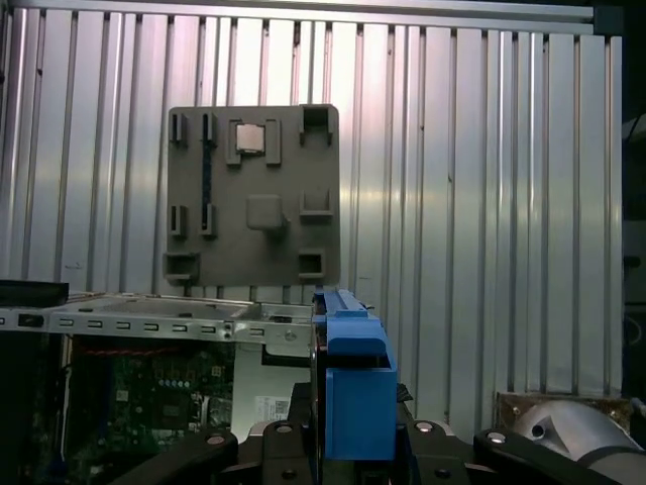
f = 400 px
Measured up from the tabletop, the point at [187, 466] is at 392 mm.
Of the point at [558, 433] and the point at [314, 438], the point at [558, 433] is lower.
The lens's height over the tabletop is 490 mm.
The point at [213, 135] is 24 mm above the tabletop.
